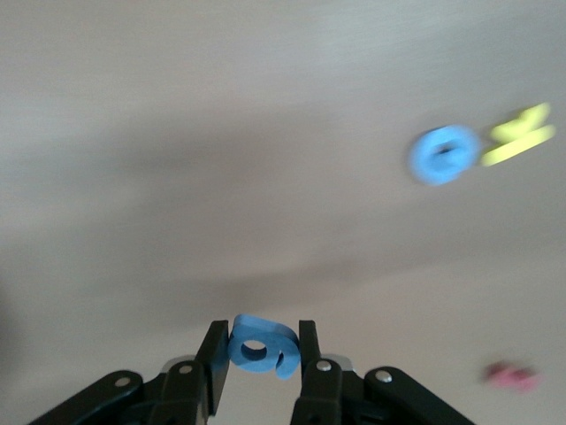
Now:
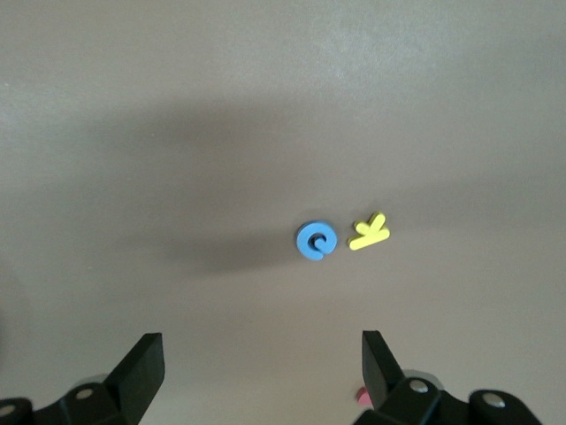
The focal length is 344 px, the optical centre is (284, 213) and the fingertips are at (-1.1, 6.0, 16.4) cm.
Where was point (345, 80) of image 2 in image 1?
out of view
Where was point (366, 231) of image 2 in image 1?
[520, 130]
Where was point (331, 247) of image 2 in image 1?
[464, 162]
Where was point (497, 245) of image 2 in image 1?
out of view
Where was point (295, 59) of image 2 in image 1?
out of view
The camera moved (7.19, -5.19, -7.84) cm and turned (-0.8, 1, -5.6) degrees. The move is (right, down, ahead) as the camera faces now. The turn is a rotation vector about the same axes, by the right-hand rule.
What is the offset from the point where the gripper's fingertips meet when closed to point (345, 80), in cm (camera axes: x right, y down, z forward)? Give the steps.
Same point in image 1: out of view, so can't triangulate
Depth ≈ 24.2 cm
Right of the camera = (x − centre x) × depth / focal length = (345 − 284) × 24.2 / 344 = 4.3 cm
Down from the camera = (y − centre y) × depth / focal length = (80 − 213) × 24.2 / 344 = -9.4 cm
From the fingertips = (right, down, depth) − fingertips = (4.3, -9.4, 24.2) − (-1.1, 6.0, 16.4) = (5.4, -15.4, 7.8) cm
Between the fingers? no
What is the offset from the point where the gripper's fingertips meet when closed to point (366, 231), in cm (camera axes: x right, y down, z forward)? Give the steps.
Same point in image 1: (520, 130)
Lens distortion: small
With the camera's turn undone = (520, 130) rotated by (0.8, -1, 5.6) degrees = (519, 149)
Disparity in x = 519 − 366 = 153 px
Pixels from centre = 519 − 284 = 235 px
Depth = (focal length × move right − pixels from centre × move ahead) / disparity = (344 × 7.19 − 235 × (-7.84)) / 153 = (2473.36 − (-1842.4)) / 153 = 4315.76 / 153 = 28.2 cm
Right of the camera = (x − centre x) × depth / focal length = (366 − 284) × 28.2 / 344 = 6.7 cm
Down from the camera = (y − centre y) × depth / focal length = (231 − 213) × 28.2 / 344 = 1.5 cm
From the fingertips = (right, down, depth) − fingertips = (6.7, 1.5, 28.2) − (-1.1, 6.0, 16.4) = (7.8, -4.5, 11.8) cm
Between the fingers? no
